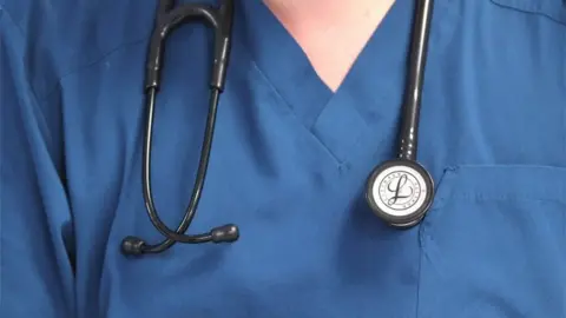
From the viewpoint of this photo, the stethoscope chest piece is 79.5cm away.
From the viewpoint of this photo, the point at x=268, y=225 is 83.4cm away.
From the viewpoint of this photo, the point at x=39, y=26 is 89.3cm away.
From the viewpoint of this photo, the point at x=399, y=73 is 85.3cm away.
